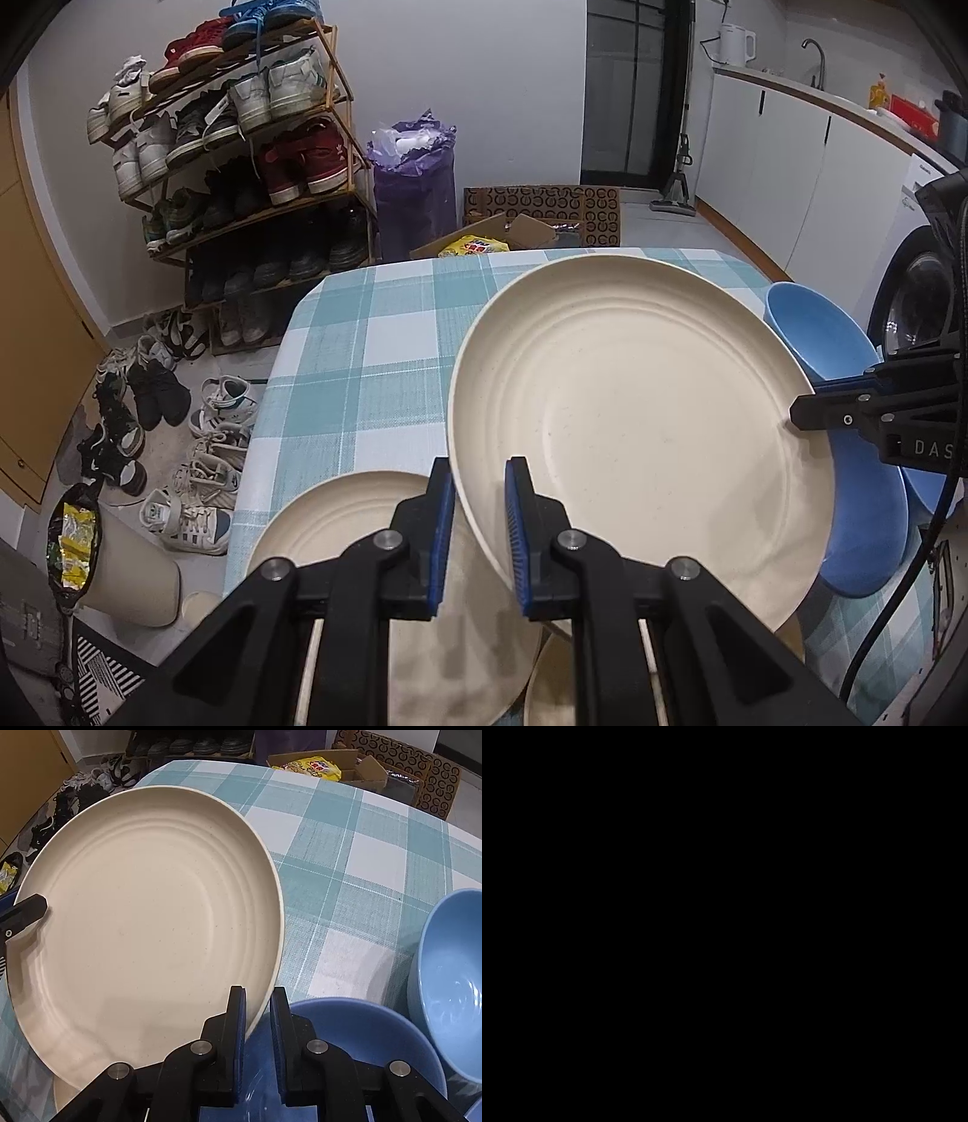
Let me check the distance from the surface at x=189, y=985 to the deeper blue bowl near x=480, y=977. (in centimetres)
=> approx 28.7cm
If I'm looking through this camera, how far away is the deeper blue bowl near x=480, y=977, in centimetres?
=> Its depth is about 19.7cm.
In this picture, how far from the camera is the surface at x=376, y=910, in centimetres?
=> The surface at x=376, y=910 sits about 26.8cm away.
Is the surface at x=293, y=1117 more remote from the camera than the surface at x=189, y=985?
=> Yep.
